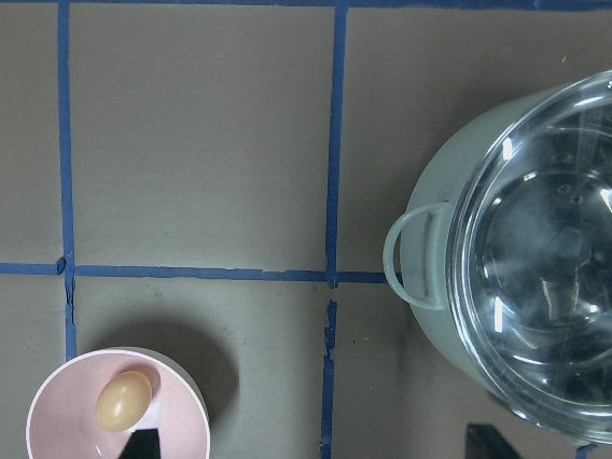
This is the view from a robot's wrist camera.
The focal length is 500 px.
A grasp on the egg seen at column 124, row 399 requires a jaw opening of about 4 cm.
